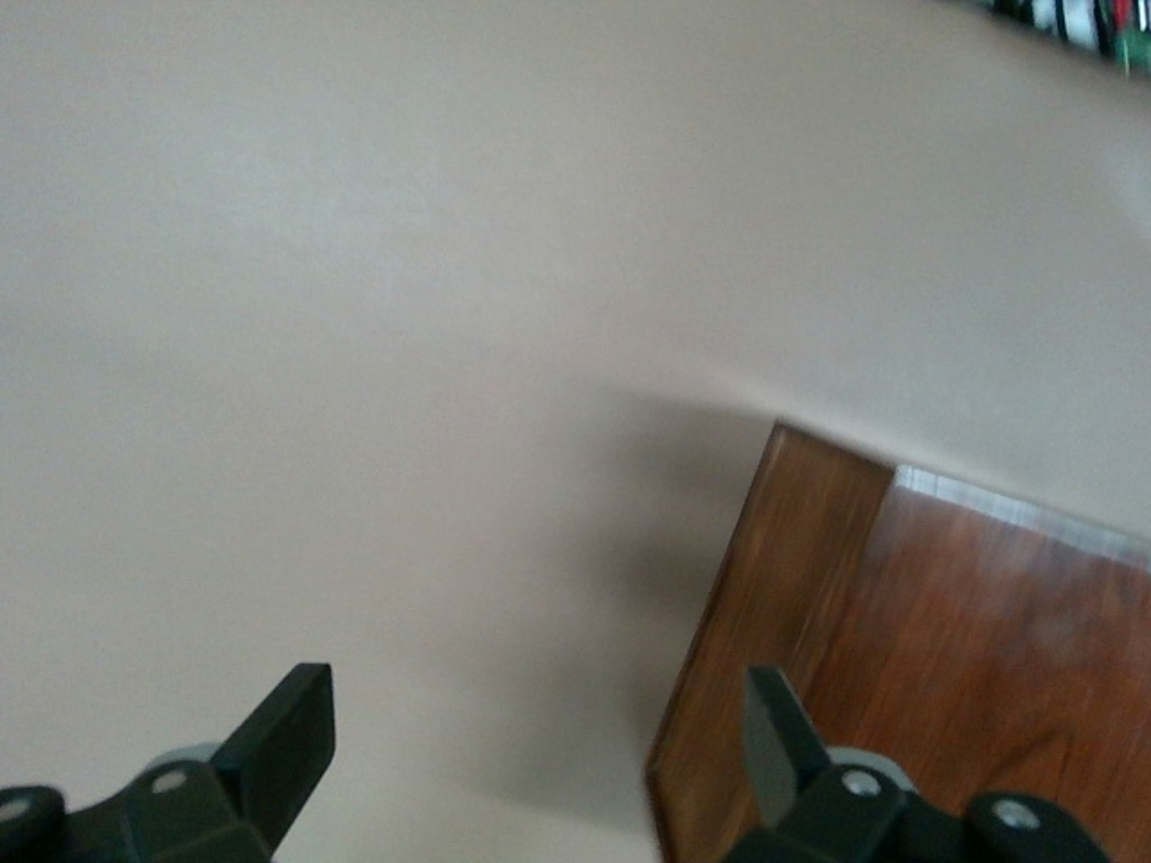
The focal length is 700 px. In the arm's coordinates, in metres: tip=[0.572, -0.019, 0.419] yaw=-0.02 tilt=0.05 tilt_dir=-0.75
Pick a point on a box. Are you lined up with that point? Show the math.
Box: pixel (936, 666)
Spot straight below the gripper: (550, 451)
Gap right in the image ≈ 0.222 m
Gap up in the image ≈ -0.101 m
Image right, in the arm's axes = (cos(yaw), sin(yaw)) = (cos(-0.02), sin(-0.02)) = (1.000, -0.020)
Image up, in the arm's axes = (-sin(yaw), cos(yaw)) = (0.020, 1.000)
Move = gap right · image right + gap up · image up = 0.222 · (1.000, -0.020) + (-0.101) · (0.020, 1.000) = (0.220, -0.105) m
Goal = tip + move = (0.572, -0.019) + (0.220, -0.105) = (0.792, -0.124) m
Length of the move = √(0.220² + (-0.105)²) = 0.244 m
Lined up (within 0.02 m)? 0.244 ≥ 0.02, so no
